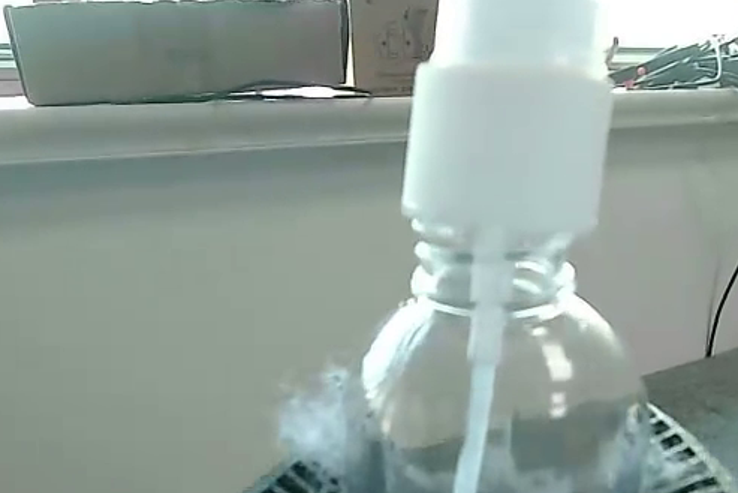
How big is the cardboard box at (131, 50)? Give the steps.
Physical span ≈ 19.9 cm
Endpoints: (15, 55), (347, 42)
Apparent span = √((347 − 15)² + (55 − 42)²) = 332 px
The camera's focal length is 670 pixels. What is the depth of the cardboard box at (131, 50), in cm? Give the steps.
Depth = focal length × physical span / apparent span = 670 × 19.9 / 332 = 40.2 cm
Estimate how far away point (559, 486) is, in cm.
10.0
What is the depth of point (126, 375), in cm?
43.7
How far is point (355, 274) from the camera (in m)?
0.504
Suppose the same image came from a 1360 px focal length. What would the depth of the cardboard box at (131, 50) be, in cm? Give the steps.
Depth = focal length × physical span / apparent span = 1360 × 19.9 / 332 = 81.5 cm
